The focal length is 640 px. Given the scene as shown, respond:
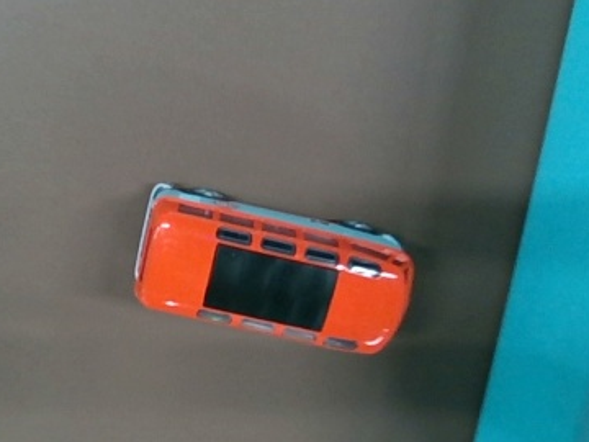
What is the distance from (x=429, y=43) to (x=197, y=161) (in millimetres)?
119

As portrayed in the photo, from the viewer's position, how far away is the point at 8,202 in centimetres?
28.8

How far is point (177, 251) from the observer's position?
24.9 cm

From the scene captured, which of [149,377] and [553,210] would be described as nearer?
[553,210]

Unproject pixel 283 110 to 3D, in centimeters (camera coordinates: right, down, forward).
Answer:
(-0.6, -5.1, 29.7)

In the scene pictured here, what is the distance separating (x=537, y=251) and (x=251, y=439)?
0.553 feet

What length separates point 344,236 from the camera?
0.27m

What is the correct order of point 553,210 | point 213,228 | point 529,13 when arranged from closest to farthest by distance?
point 213,228 → point 553,210 → point 529,13

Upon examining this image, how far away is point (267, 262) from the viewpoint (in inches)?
9.95

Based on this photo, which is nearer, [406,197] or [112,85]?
[112,85]

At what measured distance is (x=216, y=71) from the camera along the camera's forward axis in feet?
0.95

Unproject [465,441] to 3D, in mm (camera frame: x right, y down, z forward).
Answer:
(90, 117, 345)

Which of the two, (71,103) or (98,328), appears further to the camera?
(98,328)

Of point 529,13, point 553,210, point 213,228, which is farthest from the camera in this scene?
point 529,13

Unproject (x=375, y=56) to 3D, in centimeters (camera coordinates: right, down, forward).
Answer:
(3.6, -7.5, 29.7)

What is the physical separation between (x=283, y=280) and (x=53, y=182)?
0.12m

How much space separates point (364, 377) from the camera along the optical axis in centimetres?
33.1

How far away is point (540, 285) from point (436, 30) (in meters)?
0.12

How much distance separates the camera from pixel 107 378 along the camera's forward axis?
31.3 cm

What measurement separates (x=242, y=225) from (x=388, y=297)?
0.07m

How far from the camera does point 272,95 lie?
0.29 metres

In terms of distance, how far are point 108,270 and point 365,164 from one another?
134 mm

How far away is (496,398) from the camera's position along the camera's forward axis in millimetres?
315
